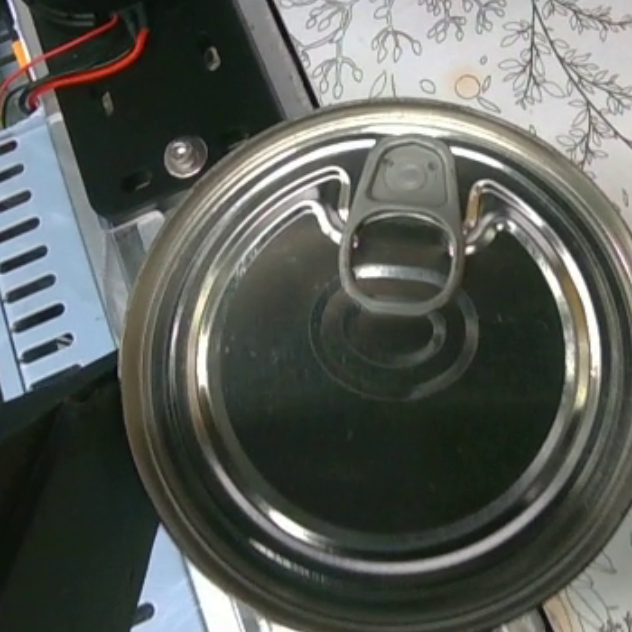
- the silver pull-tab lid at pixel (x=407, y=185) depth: 4.7 in.
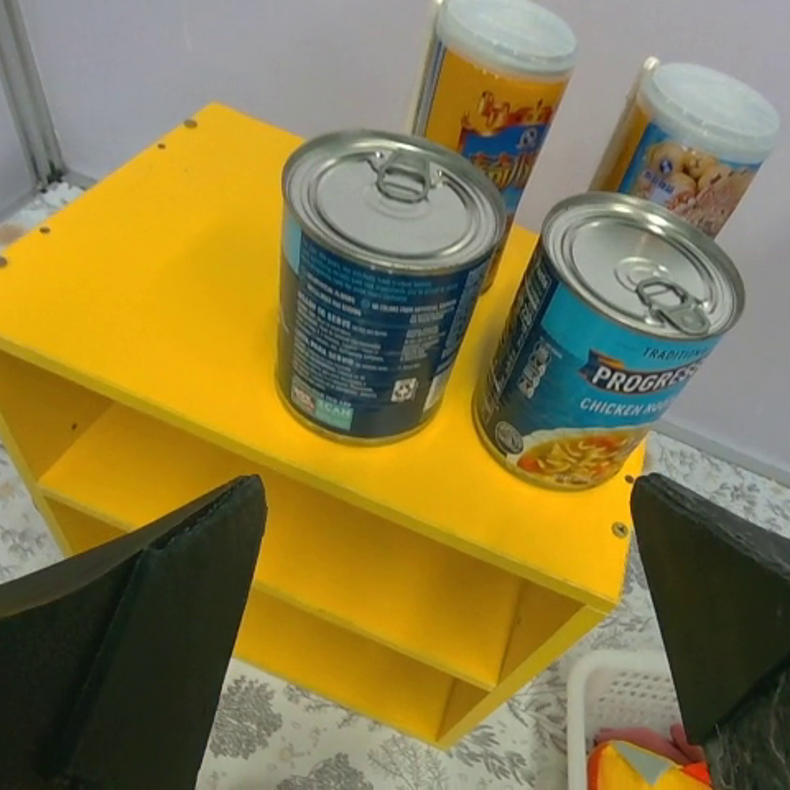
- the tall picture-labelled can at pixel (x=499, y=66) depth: 10.8 in.
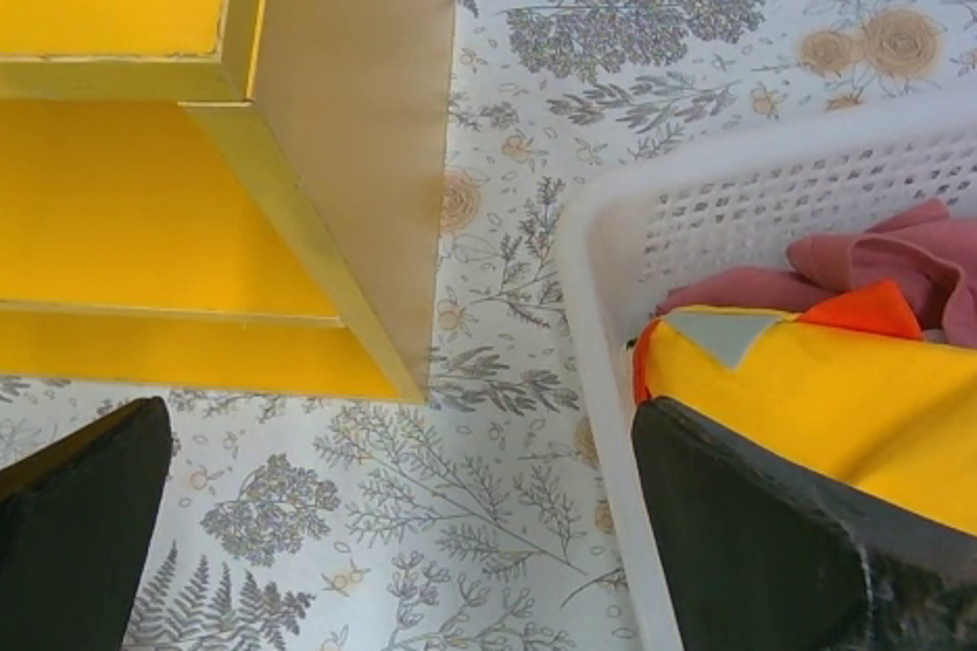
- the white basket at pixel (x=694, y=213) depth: 15.1 in.
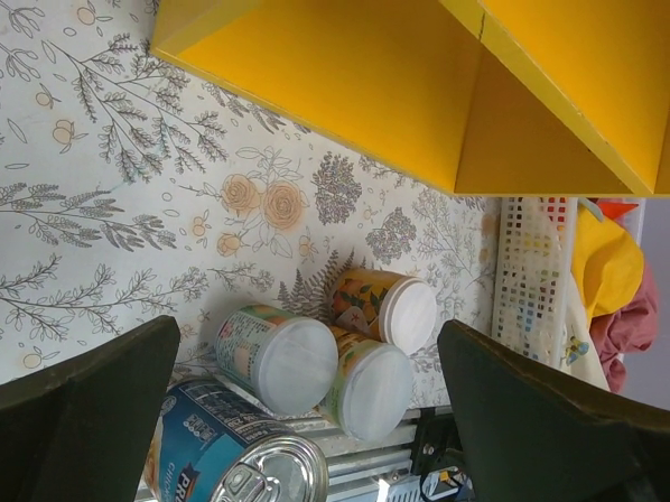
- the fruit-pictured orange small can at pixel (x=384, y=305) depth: 13.7 in.
